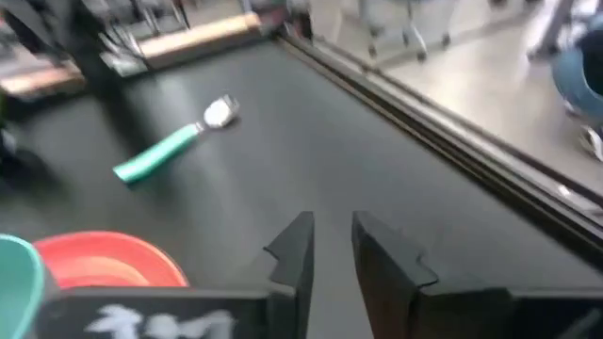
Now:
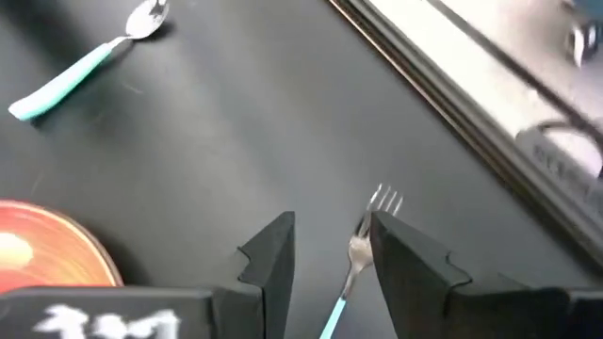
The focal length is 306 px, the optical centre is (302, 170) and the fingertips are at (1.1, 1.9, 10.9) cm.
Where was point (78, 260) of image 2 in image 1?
[158, 275]
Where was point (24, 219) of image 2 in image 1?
[120, 245]
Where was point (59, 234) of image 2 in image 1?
[146, 256]
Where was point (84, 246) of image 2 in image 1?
[164, 263]
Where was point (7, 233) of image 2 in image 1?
[104, 256]
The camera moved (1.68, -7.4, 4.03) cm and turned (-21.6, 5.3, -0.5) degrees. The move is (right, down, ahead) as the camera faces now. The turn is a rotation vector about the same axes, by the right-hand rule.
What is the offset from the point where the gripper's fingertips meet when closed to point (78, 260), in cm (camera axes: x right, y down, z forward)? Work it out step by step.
Same point in image 1: (158, 275)
Lens distortion: small
With the camera's turn undone = (158, 275) rotated by (21.6, -5.3, 0.5) degrees = (130, 156)
Parallax in y = 156 − 260 = -104 px
Pixels from centre = 156 − 170 = -14 px
Depth = (focal length × move down − pixels from centre × move ahead) / parallax = (306 × (-7.4) − (-14) × 4.03) / (-104) = (-2264.4 − (-56.42)) / (-104) = -2207.98 / (-104) = 21.2 cm
Right of the camera ≈ -15.7 cm
Down from the camera ≈ 6.3 cm
From the fingertips = (right, down, depth) − fingertips = (-15.7, 6.3, 21.2) − (1.1, 1.9, 10.9) = (-16.8, 4.4, 10.3) cm
Would the fingertips close on that exact spot? no
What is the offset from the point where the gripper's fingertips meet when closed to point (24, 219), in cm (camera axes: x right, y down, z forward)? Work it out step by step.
Same point in image 1: (120, 245)
Lens distortion: small
With the camera's turn undone = (120, 245) rotated by (21.6, -5.3, 0.5) degrees = (83, 127)
Parallax in y = 127 − 219 = -92 px
Pixels from centre = 127 − 170 = -43 px
Depth = (focal length × move down − pixels from centre × move ahead) / parallax = (306 × (-7.4) − (-43) × 4.03) / (-92) = (-2264.4 − (-173.29)) / (-92) = -2091.11 / (-92) = 22.7 cm
Right of the camera ≈ -20.9 cm
Down from the camera ≈ 3.7 cm
From the fingertips = (right, down, depth) − fingertips = (-20.9, 3.7, 22.7) − (1.1, 1.9, 10.9) = (-22.0, 1.8, 11.8) cm
Would the fingertips close on that exact spot? no
